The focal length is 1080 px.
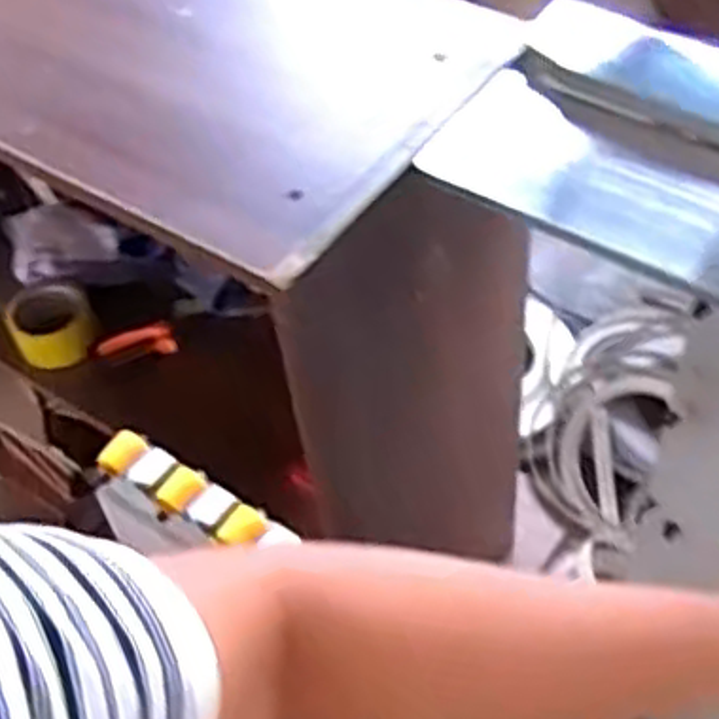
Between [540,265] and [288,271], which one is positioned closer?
[288,271]

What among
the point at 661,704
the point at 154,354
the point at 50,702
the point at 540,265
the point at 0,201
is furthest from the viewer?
the point at 540,265

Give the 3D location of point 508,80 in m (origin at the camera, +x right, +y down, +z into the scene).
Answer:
(0.116, -0.218, 0.854)

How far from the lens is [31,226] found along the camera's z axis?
1.265 metres

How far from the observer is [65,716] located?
0.260 m

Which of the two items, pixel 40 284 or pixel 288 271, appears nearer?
pixel 288 271

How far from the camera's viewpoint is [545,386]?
1.625 metres

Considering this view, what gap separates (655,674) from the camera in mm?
424

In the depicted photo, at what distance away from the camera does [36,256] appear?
4.154ft

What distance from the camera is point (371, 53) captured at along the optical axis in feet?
2.948

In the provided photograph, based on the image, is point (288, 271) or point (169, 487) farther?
point (288, 271)

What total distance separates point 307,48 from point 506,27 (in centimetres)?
16.8

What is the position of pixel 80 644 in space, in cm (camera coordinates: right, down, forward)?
(-7.3, 7.5, 27.9)

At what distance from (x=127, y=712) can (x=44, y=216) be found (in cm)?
107.0

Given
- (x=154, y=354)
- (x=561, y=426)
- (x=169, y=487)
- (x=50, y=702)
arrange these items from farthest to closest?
(x=561, y=426)
(x=154, y=354)
(x=169, y=487)
(x=50, y=702)

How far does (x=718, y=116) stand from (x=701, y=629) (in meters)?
0.503

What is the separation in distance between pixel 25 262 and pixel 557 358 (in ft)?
2.784

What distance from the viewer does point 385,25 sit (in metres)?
0.908

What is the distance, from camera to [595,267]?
6.055ft

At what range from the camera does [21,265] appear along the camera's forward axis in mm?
1268

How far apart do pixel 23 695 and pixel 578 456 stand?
1362 mm

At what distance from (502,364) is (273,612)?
0.826 metres

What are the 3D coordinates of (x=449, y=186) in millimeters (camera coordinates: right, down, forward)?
(66, -127, 802)
